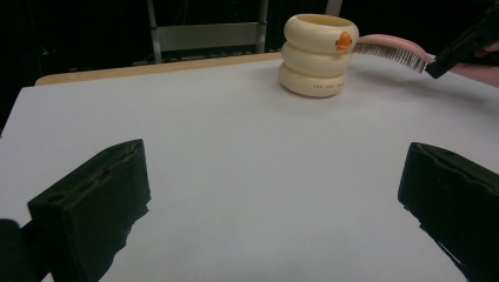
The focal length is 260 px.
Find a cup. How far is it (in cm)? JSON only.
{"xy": [320, 55], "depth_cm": 33.9}
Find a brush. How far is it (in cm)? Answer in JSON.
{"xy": [392, 53], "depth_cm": 41.7}
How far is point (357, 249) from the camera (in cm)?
18.2
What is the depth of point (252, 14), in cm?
185.2
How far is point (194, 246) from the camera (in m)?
0.176
